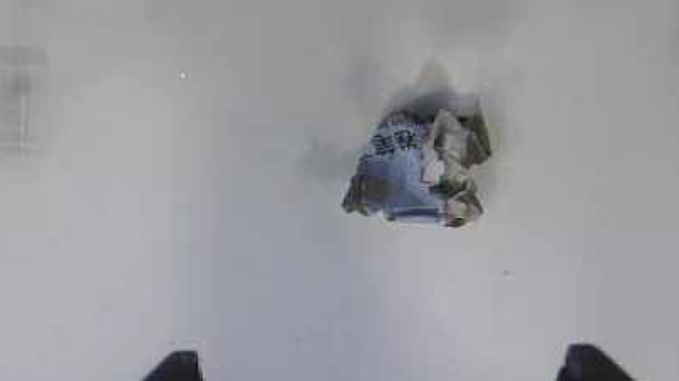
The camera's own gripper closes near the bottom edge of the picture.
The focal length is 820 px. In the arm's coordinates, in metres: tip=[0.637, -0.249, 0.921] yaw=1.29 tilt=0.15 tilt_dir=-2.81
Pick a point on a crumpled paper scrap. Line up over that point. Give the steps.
Crumpled paper scrap: at (418, 163)
Where the gripper would land: (402, 167)
Error right in the picture: about 0.005 m
Error up in the picture: about 0.001 m
Picture right, in the arm's axes = (cos(yaw), sin(yaw)) = (cos(1.29), sin(1.29)) = (0.277, 0.961)
Picture up, in the arm's axes = (-sin(yaw), cos(yaw)) = (-0.961, 0.277)
Move = error right * picture right + error up * picture up = 0.005 * (0.277, 0.961) + 0.001 * (-0.961, 0.277) = (0.000, 0.005) m
Target = tip + move = (0.637, -0.249) + (0.000, 0.005) = (0.637, -0.244) m
Distance to move = sqrt(0.000^2 + 0.005^2) = 0.005 m
Already lined up (within 0.02 m)? 0.005 < 0.02, so yes
